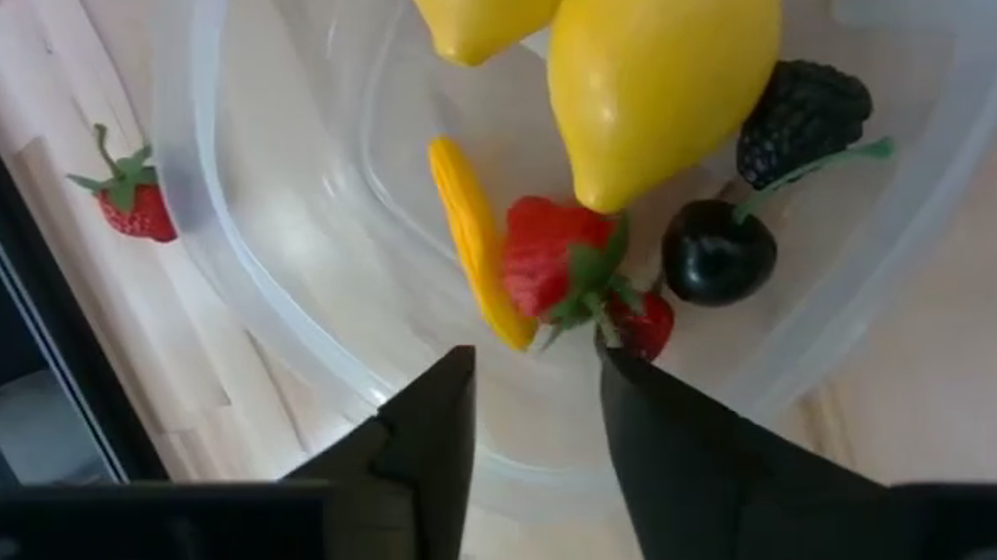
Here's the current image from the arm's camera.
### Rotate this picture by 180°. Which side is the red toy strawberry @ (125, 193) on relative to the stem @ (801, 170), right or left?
Right

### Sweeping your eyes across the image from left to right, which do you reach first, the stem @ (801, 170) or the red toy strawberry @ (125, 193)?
The red toy strawberry

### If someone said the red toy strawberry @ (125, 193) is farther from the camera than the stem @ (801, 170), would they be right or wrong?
Right

